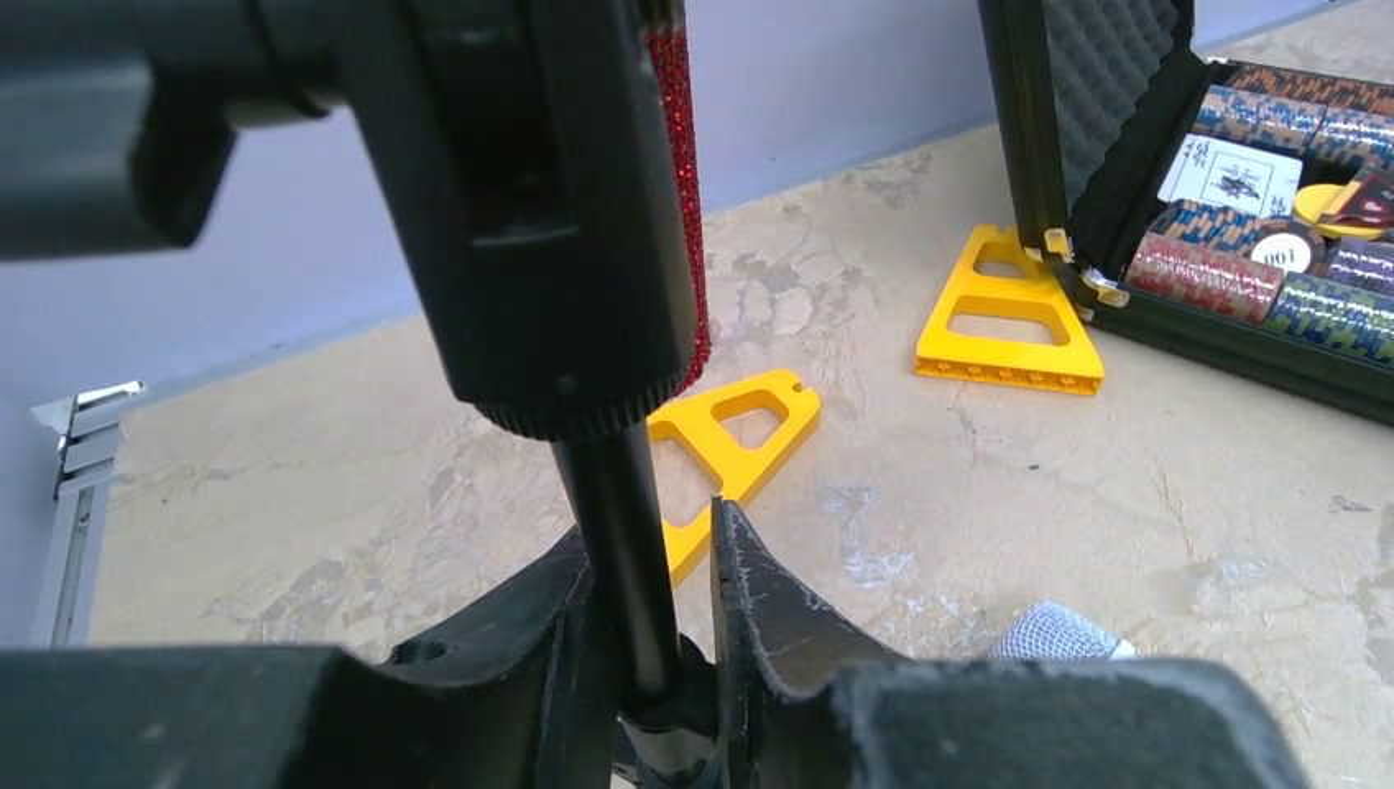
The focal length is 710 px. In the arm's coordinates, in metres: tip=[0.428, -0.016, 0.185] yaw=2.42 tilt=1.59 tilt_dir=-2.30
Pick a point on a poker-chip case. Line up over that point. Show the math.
Poker-chip case: at (1100, 78)
Spot straight below the gripper: (734, 759)
Error right in the image ≈ 0.243 m
Error up in the image ≈ 0.347 m
Image right, in the arm's axes = (cos(yaw), sin(yaw)) = (cos(2.42), sin(2.42)) = (-0.751, 0.661)
Image up, in the arm's axes = (-sin(yaw), cos(yaw)) = (-0.661, -0.751)
Move = error right * image right + error up * image up = 0.243 * (-0.751, 0.661) + 0.347 * (-0.661, -0.751) = (-0.412, -0.100) m
Goal = tip + move = (0.428, -0.016) + (-0.412, -0.100) = (0.016, -0.116) m
Distance to move = sqrt((-0.412)^2 + (-0.100)^2) = 0.424 m
Already lined up (within 0.02 m)? 0.424 >= 0.02, so no
